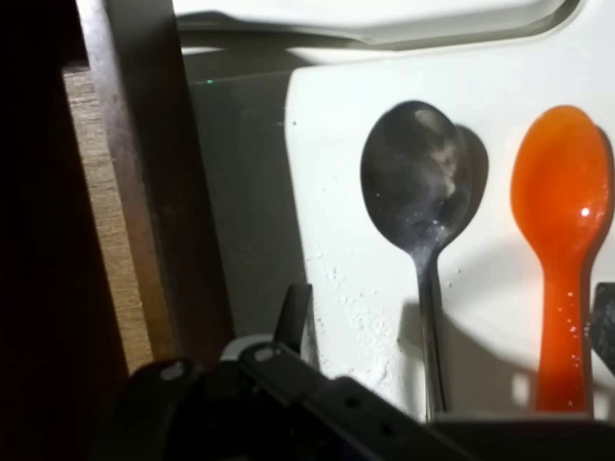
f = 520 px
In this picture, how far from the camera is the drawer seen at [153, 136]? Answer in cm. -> 16.6 cm.
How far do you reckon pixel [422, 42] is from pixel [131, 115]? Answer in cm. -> 11.5 cm.
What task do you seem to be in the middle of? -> I seem to be reaching toward the spoons, perhaps to pick one up or having just put one down.
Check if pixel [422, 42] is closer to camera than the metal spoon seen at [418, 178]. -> No.
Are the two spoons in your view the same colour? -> No, one is silvery grey and the other is orange.
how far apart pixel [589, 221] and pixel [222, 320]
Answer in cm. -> 14.2 cm.
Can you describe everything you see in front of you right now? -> I see a metal spoon and an orange spoon lying side by side on a white surface, with some small white specks scattered nearby. A brown wooden edge runs along the left, next to a very dark area. Black gripper parts reach in from the bottom, and strong light casts shadows beside the spoons.
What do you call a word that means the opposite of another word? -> It is called an antonym.
